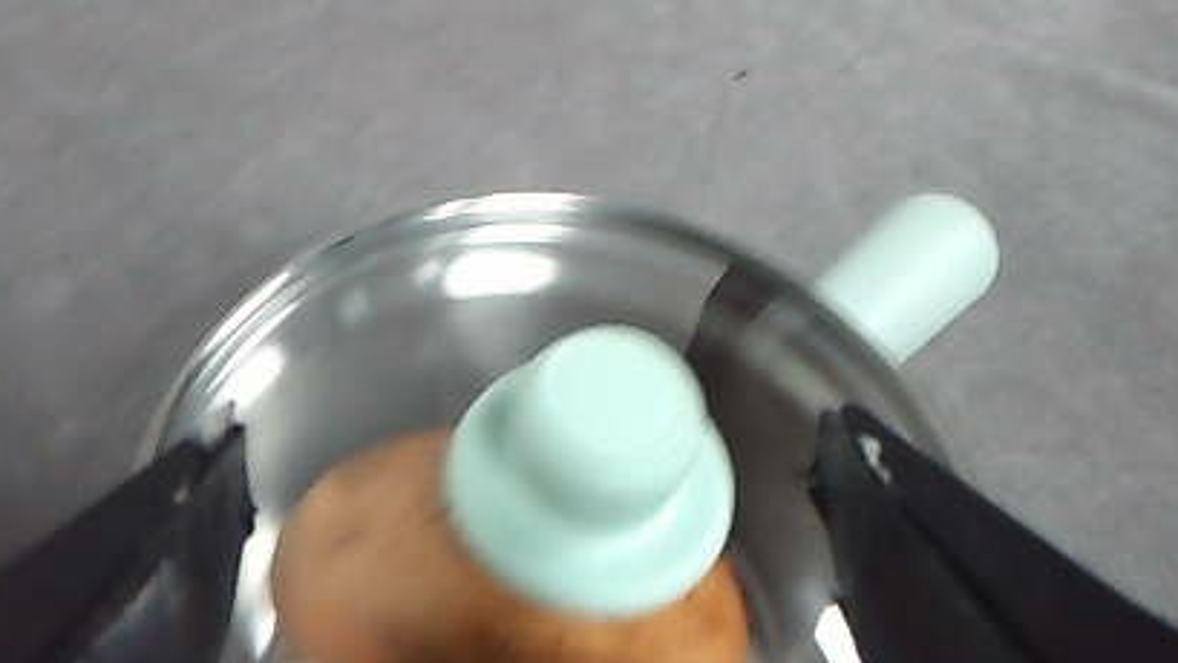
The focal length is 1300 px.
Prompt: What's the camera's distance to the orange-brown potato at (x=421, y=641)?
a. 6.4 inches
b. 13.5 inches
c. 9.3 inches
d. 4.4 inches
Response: c

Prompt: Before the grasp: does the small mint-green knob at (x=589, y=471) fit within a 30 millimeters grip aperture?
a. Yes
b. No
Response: b

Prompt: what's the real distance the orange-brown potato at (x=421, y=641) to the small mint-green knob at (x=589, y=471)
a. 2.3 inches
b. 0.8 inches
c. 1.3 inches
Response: a

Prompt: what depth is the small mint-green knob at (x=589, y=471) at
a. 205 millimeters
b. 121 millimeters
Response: a

